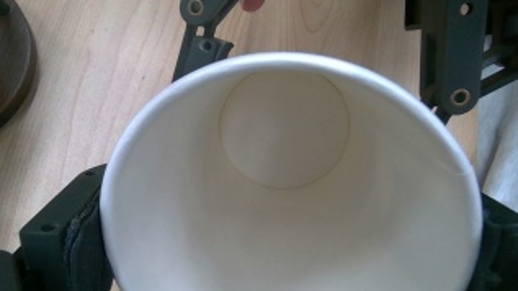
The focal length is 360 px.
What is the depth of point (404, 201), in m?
0.08
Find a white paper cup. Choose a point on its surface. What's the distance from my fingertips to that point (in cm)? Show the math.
Where the fingertips would meet: at (256, 198), depth ≈ 11.2 cm
White paper cup: at (291, 206), depth ≈ 12.7 cm
Ahead = object depth − fingertip depth = 12.7 − 11.2 = 1.5 cm
Right of the fingertips ≈ 1.4 cm
Down from the fingertips ≈ 0.4 cm
Total distance = √(ahead² + right² + down²) = √(1.5² + 1.4² + 0.4²) = 2.1 cm
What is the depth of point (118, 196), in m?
0.07
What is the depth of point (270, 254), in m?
0.11
